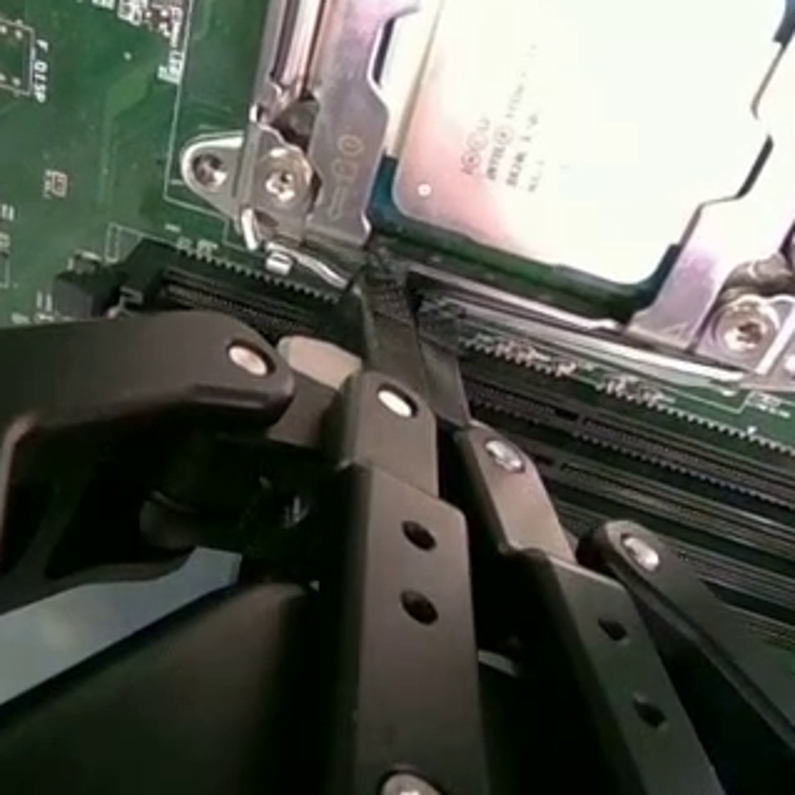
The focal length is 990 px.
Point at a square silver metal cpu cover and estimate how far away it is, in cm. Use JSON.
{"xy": [599, 66], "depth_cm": 12.2}
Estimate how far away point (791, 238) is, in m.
0.132
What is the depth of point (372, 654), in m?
0.073
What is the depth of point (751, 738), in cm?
9.7
